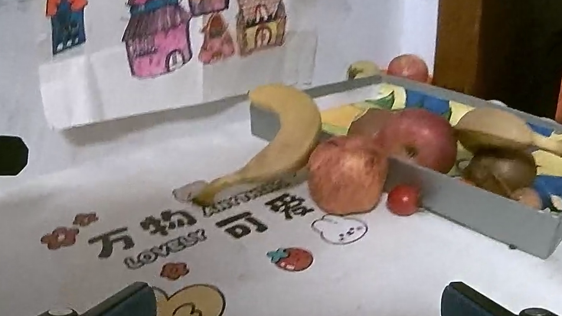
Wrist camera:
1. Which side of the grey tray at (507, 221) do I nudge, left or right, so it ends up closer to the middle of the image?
Right
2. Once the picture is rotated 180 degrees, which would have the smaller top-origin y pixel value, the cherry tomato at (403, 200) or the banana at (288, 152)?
The cherry tomato
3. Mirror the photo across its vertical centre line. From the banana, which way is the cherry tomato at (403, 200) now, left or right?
Left
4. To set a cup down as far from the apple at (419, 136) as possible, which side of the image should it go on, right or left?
Left
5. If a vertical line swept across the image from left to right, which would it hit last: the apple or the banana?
The apple
